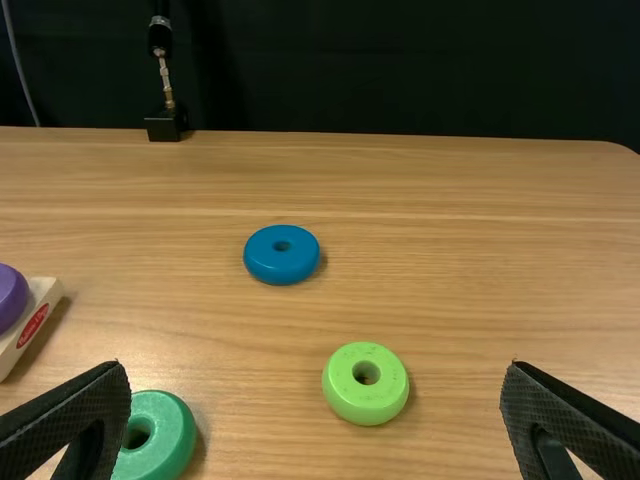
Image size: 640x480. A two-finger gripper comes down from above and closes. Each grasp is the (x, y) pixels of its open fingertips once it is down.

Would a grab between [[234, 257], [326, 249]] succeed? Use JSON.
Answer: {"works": true}

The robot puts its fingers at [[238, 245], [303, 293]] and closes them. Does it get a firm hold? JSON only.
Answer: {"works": true}

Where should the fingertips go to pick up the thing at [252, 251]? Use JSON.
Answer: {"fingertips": [[232, 261], [330, 257]]}

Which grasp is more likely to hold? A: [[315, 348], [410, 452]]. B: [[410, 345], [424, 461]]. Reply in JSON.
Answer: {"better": "A", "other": "slips"}

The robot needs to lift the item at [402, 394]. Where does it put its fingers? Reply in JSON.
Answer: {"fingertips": [[307, 377], [423, 404]]}

